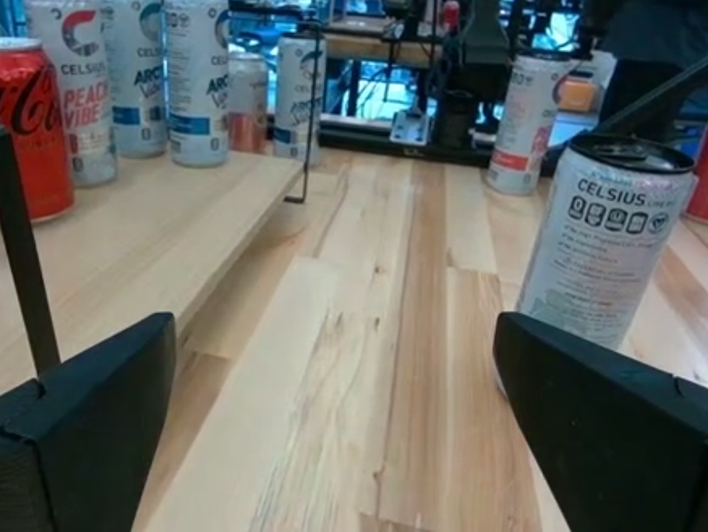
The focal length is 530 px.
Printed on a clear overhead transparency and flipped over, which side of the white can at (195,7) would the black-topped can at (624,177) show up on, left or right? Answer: Left
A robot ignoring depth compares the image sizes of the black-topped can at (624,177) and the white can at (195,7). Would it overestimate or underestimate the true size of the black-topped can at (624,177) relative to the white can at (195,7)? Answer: Overestimate
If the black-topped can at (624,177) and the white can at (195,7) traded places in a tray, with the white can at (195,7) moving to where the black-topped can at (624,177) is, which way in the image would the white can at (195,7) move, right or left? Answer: Right
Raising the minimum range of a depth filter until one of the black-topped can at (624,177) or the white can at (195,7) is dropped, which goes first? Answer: The black-topped can
